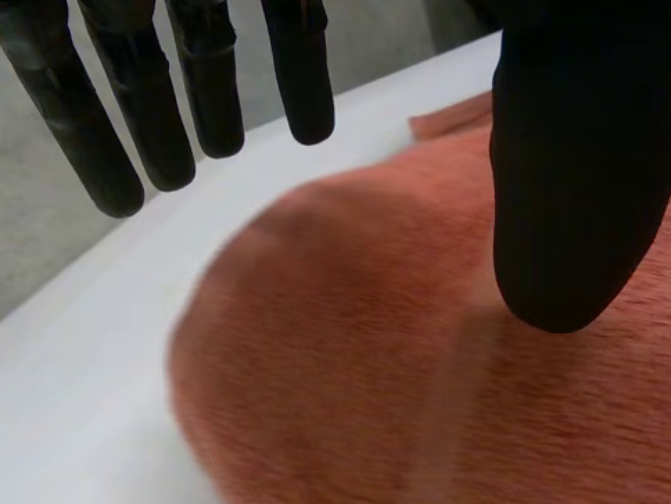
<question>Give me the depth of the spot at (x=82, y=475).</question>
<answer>9.6 inches</answer>
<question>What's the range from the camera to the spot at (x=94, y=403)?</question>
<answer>12.0 inches</answer>
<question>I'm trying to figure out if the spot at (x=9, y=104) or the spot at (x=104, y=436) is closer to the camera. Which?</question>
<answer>the spot at (x=104, y=436)</answer>
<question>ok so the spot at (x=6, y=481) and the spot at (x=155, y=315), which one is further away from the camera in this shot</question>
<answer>the spot at (x=155, y=315)</answer>
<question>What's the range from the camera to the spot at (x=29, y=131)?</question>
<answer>26.1 inches</answer>
